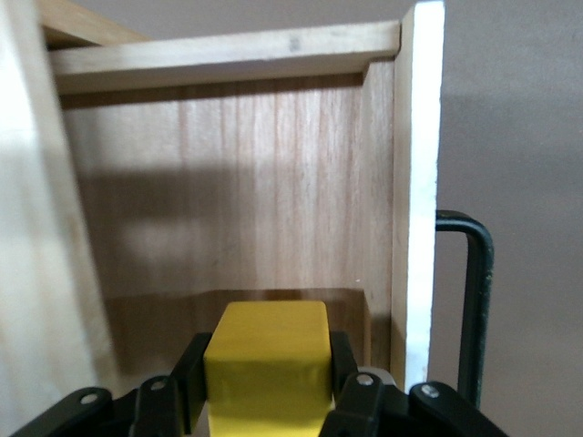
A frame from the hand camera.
(1) Which one is closer to the lens, the block @ <266, 362> or pixel <365, 228>, in this image?
1) the block @ <266, 362> 2) pixel <365, 228>
Solution: 1)
(2) Give the 3D distance separating pixel <57, 421> and the block @ <266, 362>.
1) 5.9 cm 2) 1.6 cm 3) 3.0 cm 4) 0.8 cm
Solution: 1)
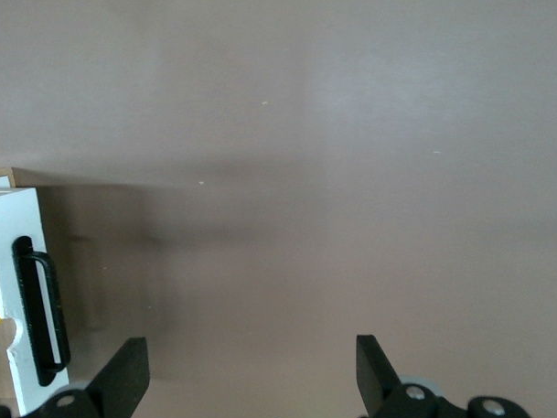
(3) Which one is closer to the lens, the handle @ <37, 307> or pixel <496, 302>, in this image?
1) the handle @ <37, 307> 2) pixel <496, 302>
Solution: 1)
(4) Give the 3D distance separating the handle @ <37, 307> and the panel @ <8, 266>.
1) 10.2 cm 2) 6.2 cm
Solution: 2)
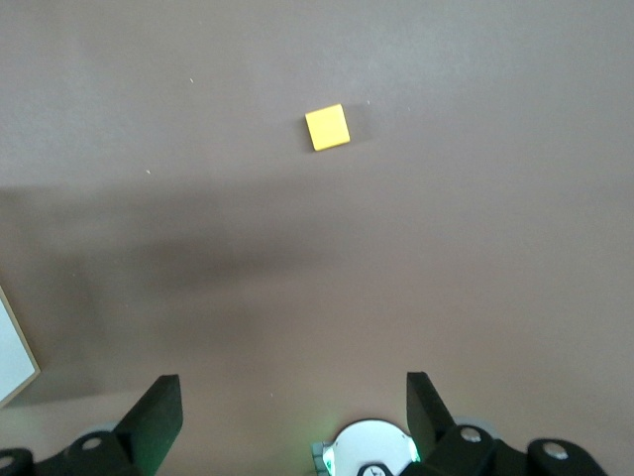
(5) Which one is closer to the lens, pixel <442, 22> or pixel <217, 233>, in this image?
1) pixel <442, 22> 2) pixel <217, 233>
Solution: 1)
(6) Give the 3D distance separating the cube @ <327, 127> and pixel <288, 251>.
1) 57.4 cm 2) 34.3 cm 3) 12.3 cm 4) 20.6 cm
Solution: 4)
